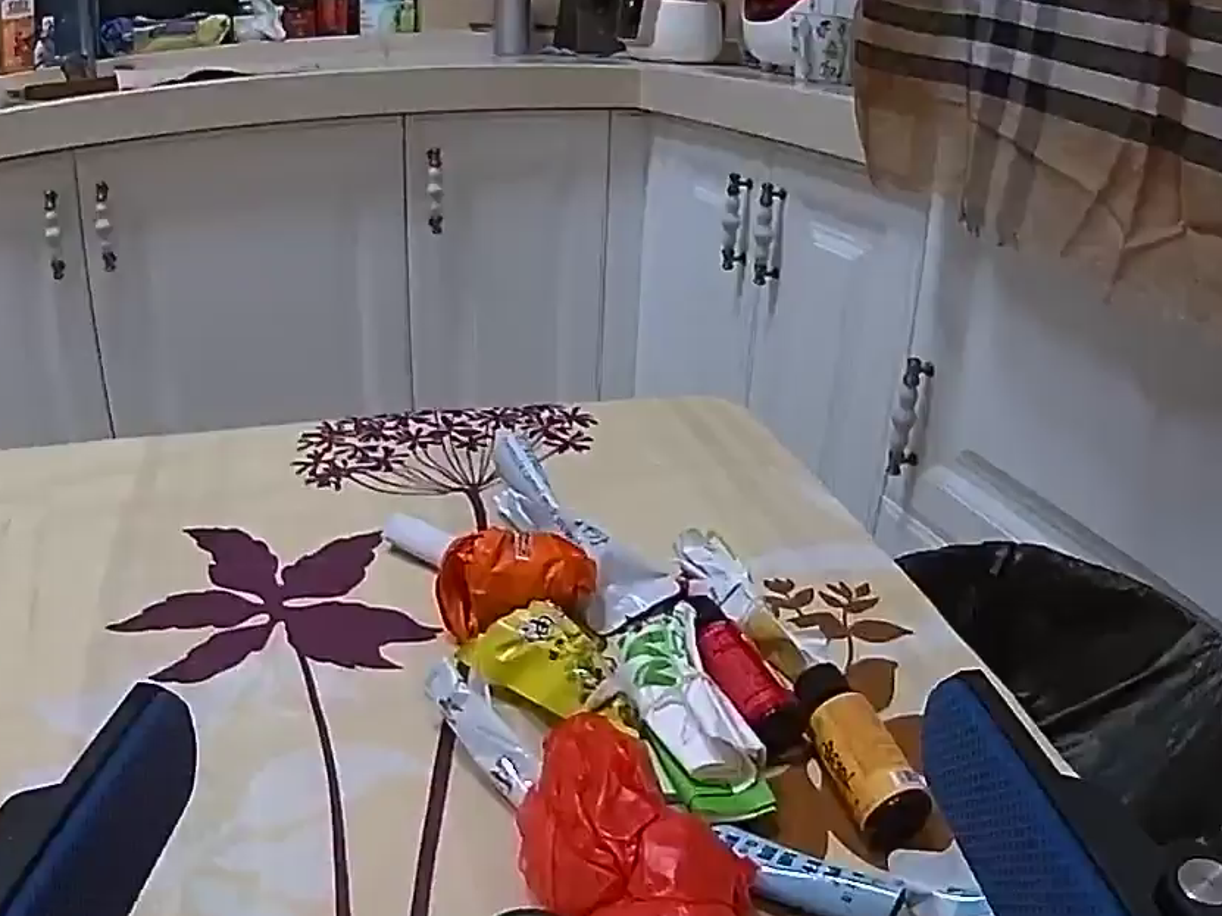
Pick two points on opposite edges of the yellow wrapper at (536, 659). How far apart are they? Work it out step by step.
Physical size: about 3.5 cm
Edge pixels: (512, 693), (569, 615)
Size in the image = sqrt((569 - 512)^2 + (693 - 615)^2) = 97 px
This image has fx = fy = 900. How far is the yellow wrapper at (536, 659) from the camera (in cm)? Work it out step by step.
Depth = focal length * physical size / size in the image = 900 * 3.5 / 97 = 32.5 cm
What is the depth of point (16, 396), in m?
1.079
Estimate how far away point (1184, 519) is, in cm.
53.9
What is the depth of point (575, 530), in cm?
37.1
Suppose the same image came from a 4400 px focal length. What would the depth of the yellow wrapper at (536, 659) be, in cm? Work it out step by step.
Depth = focal length * physical size / size in the image = 4400 * 3.5 / 97 = 158.8 cm
